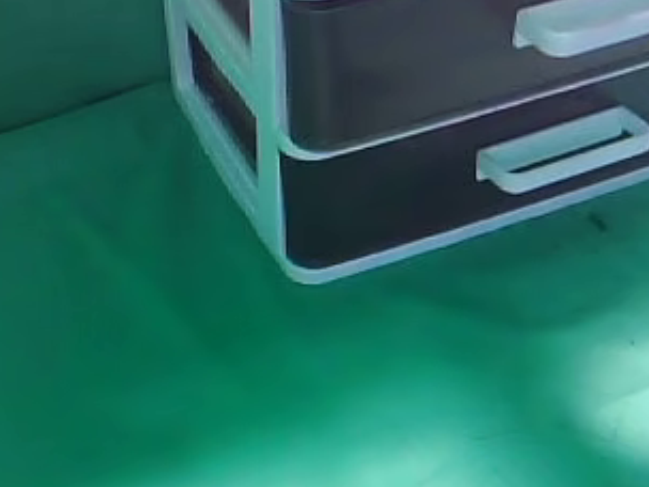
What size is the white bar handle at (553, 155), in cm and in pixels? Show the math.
Actual size ≈ 10.8 cm
Opposite edges: (479, 179), (648, 125)
Apparent size = √((648 − 479)² + (179 − 125)²) = 177 px
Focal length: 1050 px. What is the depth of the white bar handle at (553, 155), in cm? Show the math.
Distance from the camera = focal length × actual size / apparent size = 1050 × 10.8 / 177 = 64.1 cm
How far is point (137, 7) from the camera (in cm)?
72.8
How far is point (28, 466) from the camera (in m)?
0.546
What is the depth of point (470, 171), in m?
0.619
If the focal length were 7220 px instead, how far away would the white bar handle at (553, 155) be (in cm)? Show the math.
Distance from the camera = focal length × actual size / apparent size = 7220 × 10.8 / 177 = 440.5 cm
